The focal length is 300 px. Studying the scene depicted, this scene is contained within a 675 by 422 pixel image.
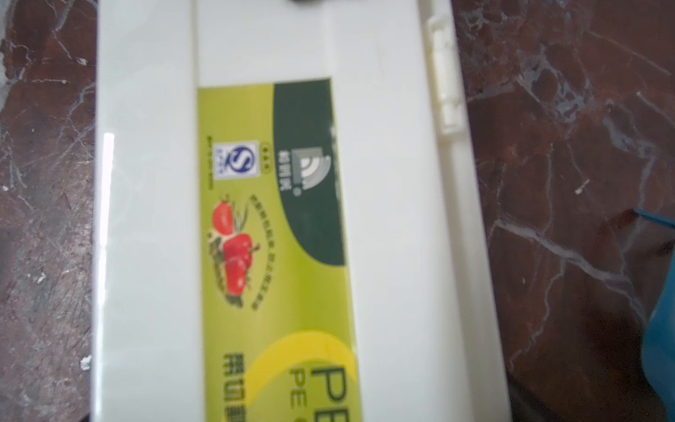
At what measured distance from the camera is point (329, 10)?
0.250 ft

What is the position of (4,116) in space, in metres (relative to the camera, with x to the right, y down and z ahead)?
(-0.164, -0.043, 0.138)

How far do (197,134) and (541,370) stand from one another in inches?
7.65

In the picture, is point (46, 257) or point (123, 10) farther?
point (46, 257)

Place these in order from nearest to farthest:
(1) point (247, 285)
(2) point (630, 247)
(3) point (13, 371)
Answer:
1. (1) point (247, 285)
2. (3) point (13, 371)
3. (2) point (630, 247)

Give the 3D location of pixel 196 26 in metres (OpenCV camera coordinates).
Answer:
(-0.035, -0.043, 0.072)

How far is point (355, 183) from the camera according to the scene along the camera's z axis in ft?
0.24

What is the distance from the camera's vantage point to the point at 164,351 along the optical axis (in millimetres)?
63

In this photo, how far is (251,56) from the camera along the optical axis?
2.87 inches

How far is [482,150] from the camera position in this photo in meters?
0.18

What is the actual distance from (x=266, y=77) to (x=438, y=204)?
0.05m

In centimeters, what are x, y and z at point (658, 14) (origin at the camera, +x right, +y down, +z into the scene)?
(20.8, -12.0, 20.6)

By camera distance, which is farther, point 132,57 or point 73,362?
point 73,362

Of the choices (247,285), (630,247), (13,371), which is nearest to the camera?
(247,285)

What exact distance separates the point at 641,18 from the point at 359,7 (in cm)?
23.8

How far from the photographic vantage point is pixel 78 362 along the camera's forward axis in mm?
134

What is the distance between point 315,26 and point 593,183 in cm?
19.1

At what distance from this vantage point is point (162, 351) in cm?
6.3

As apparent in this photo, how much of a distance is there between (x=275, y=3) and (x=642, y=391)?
247 mm

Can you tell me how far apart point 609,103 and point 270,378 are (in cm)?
23.9

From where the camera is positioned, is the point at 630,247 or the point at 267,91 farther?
the point at 630,247

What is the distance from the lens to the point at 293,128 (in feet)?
0.24

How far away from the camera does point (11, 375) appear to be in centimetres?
12.9
